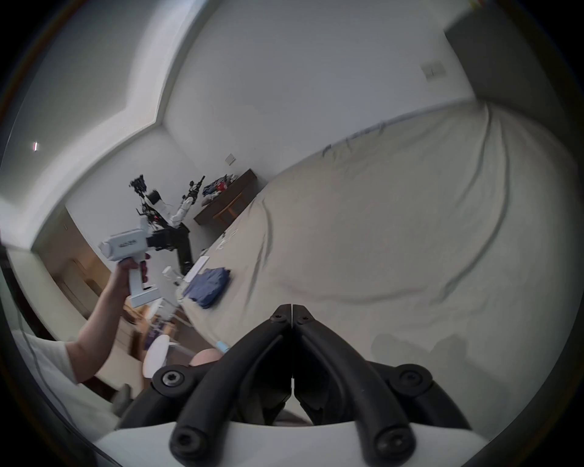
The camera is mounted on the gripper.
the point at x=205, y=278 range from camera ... 69.6 cm
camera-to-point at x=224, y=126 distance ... 157.2 cm
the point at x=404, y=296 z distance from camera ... 21.5 cm
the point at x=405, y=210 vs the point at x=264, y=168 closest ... the point at x=405, y=210
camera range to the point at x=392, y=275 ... 25.7 cm
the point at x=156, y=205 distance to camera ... 123.2 cm
